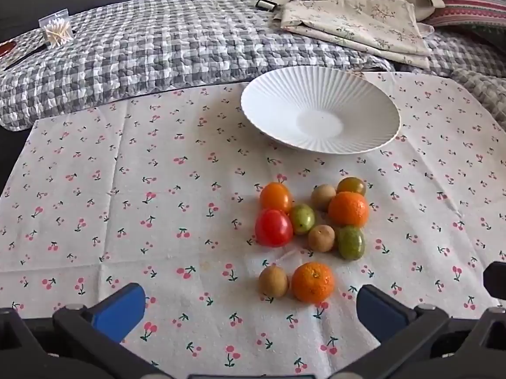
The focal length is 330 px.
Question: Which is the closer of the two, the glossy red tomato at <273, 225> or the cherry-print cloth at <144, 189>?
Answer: glossy red tomato

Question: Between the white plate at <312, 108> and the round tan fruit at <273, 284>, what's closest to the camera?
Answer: round tan fruit

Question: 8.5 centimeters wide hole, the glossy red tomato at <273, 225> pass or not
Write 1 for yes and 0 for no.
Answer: 1

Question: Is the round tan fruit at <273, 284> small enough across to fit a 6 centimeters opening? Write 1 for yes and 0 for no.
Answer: 1

